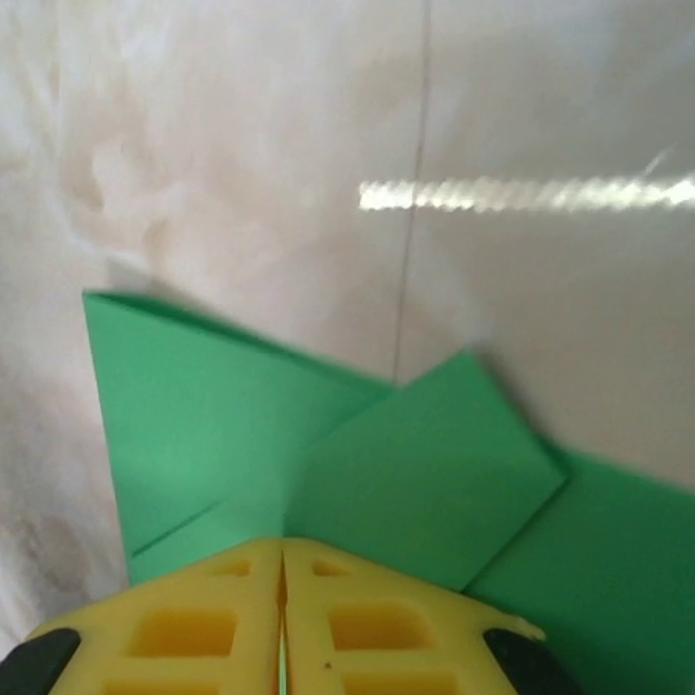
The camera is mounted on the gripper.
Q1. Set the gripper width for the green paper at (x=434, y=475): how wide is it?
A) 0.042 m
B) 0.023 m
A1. B

